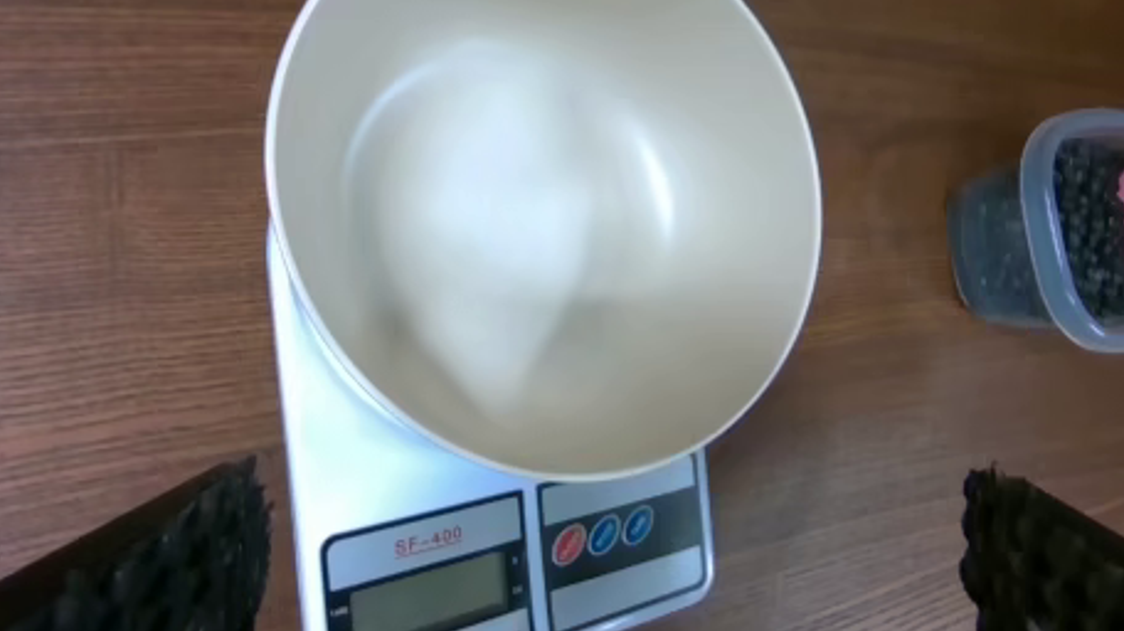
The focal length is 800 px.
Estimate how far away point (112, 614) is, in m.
0.068
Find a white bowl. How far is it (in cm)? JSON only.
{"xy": [541, 163], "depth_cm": 28.6}
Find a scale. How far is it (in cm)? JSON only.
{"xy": [474, 568], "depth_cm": 27.1}
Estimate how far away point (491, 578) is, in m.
0.274
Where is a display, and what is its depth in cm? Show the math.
Pixel: (437, 600)
Edge pixels: (353, 627), (505, 577)
Span in pixels = √((505 − 353)² + (627 − 577)²) = 160 px
Real span ≈ 5.1 cm
Depth = focal length × real span ÷ span in pixels = 800 × 5.1 ÷ 160 = 25.5 cm
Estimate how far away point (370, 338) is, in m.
0.236
